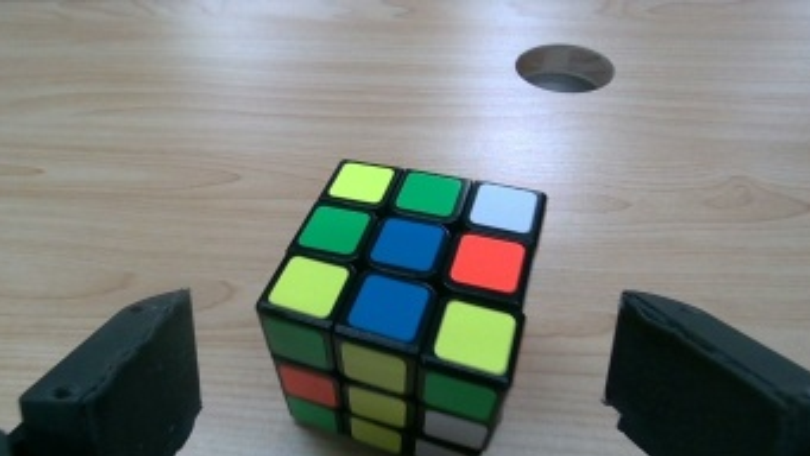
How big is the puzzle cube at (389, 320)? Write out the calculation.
True span ≈ 7.5 cm
Edges: (365, 441), (419, 171)
Apparent span = sqrt((419 - 365)^2 + (441 - 171)^2) = 275 px
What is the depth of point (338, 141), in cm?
24.4
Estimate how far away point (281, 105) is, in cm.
26.7
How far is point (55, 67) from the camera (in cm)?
31.0
